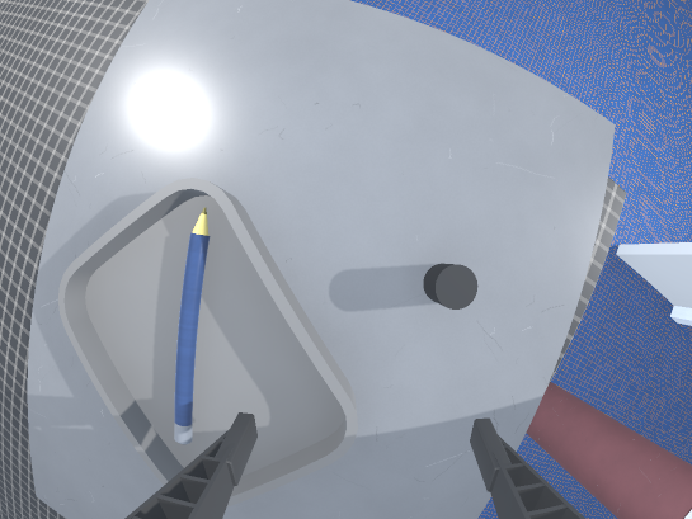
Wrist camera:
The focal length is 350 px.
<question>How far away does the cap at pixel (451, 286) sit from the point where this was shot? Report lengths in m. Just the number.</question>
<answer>0.131</answer>
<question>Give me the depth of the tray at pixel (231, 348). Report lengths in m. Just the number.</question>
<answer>0.147</answer>
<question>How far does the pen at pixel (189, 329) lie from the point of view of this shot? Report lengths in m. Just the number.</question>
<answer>0.139</answer>
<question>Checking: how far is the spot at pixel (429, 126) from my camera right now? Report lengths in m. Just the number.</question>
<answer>0.151</answer>
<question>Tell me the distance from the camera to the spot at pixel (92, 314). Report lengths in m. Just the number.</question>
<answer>0.146</answer>
